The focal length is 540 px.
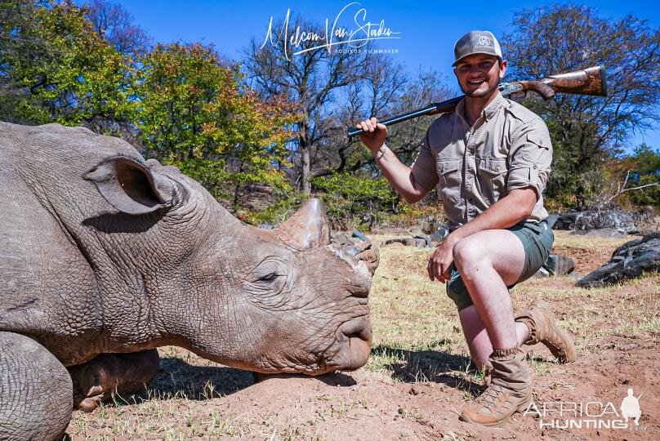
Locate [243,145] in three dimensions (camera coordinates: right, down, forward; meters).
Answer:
(-3.12, -2.68, 19.36)

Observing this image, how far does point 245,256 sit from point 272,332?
491 mm

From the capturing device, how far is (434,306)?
765cm

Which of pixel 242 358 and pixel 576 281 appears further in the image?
pixel 576 281

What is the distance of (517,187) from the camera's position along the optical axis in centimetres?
358

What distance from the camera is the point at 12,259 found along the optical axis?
2768 millimetres

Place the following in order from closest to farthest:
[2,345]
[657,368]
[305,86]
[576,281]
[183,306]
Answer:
[2,345] < [183,306] < [657,368] < [576,281] < [305,86]

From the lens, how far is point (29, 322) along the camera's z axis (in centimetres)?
278

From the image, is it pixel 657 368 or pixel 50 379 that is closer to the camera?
pixel 50 379

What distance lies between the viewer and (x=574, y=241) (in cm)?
1606

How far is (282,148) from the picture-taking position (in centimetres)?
2034

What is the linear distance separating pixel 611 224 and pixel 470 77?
19.4 meters

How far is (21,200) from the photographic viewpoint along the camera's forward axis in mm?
2982

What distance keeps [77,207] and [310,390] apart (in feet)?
5.81

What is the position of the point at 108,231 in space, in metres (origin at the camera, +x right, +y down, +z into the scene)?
(-1.28, 0.06, 3.12)

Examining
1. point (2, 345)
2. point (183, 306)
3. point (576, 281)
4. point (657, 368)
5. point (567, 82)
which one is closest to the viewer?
point (2, 345)

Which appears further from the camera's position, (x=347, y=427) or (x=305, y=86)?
(x=305, y=86)

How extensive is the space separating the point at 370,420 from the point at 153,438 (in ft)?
3.97

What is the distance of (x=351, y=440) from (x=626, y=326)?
3966mm

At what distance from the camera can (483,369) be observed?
398 cm

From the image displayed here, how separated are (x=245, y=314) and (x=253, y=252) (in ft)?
1.24

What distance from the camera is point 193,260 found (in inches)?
128

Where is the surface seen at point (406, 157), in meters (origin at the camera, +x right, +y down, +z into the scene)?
(4.63, -3.84, 32.72)
